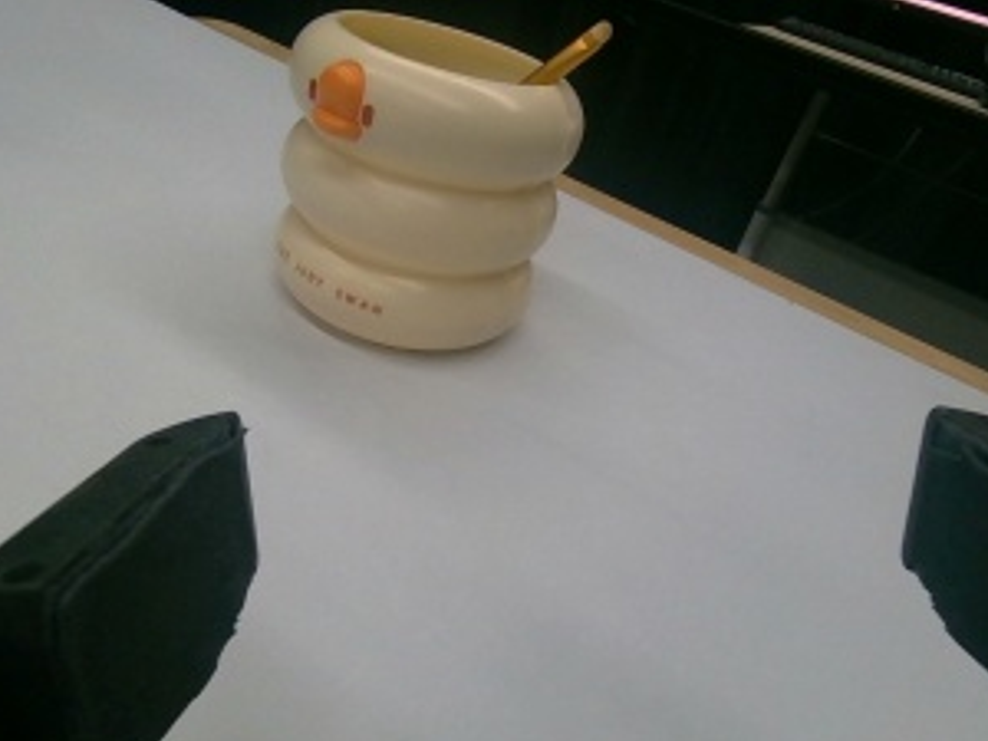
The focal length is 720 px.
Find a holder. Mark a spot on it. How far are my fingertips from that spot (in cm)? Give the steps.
Where the fingertips would meet: at (572, 433), depth ≈ 11.2 cm
Holder: at (423, 179), depth ≈ 22.6 cm
Ahead = object depth - fingertip depth = 22.6 - 11.2 = 11.4 cm
Right of the fingertips ≈ -3.8 cm
Down from the fingertips ≈ -7.3 cm
Straight-line distance = √(ahead² + right² + down²) = √(11.4² + (-3.8)² + (-7.3)²) = 14.1 cm
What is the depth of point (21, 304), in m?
0.228
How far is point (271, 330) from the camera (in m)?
0.255
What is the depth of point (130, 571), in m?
0.063
